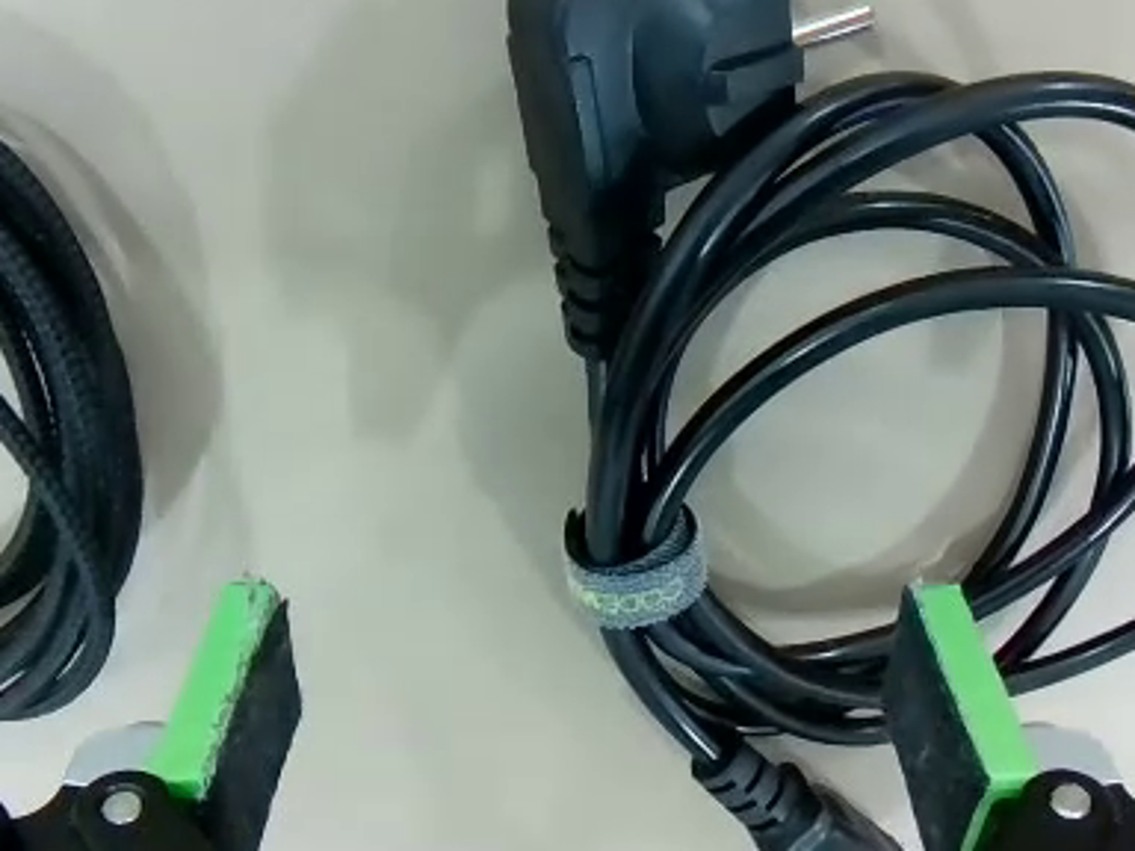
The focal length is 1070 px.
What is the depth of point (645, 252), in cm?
14.6
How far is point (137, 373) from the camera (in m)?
0.167
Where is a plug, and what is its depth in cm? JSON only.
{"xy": [654, 45], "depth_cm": 13.0}
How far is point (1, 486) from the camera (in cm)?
17.2
